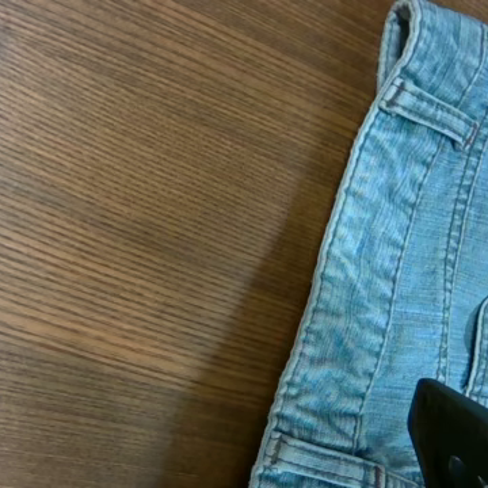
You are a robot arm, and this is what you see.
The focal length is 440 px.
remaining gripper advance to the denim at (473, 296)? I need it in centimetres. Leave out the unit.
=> 11.1
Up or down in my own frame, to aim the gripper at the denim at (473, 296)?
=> down
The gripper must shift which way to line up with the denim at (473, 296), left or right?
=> right
